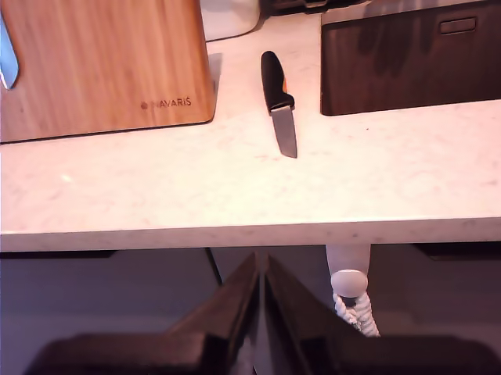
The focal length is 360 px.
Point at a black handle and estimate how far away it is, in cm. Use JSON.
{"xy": [277, 98], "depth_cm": 31.3}
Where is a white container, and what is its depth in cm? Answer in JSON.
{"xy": [228, 19], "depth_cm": 55.2}
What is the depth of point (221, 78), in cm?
40.6
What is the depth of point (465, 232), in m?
0.186
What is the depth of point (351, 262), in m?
0.209
